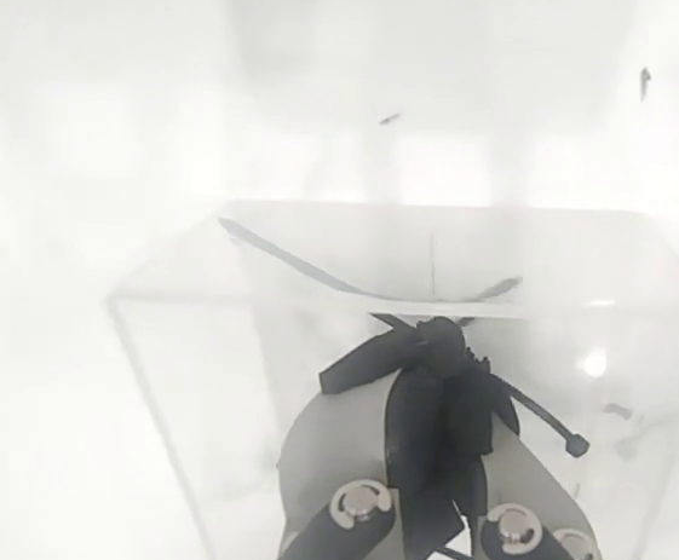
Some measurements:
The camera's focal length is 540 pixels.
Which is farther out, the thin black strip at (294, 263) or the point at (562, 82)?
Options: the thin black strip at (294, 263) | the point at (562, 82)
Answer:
the thin black strip at (294, 263)
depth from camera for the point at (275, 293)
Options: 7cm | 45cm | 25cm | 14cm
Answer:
14cm
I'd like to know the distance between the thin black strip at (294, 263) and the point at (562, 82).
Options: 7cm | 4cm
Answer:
7cm
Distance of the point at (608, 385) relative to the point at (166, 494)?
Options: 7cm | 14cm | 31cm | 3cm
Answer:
14cm
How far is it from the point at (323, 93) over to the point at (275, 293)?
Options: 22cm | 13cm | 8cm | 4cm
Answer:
4cm
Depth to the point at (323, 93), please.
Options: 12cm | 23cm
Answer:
12cm
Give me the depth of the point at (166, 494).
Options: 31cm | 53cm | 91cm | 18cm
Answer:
18cm
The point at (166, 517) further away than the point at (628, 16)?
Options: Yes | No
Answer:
Yes
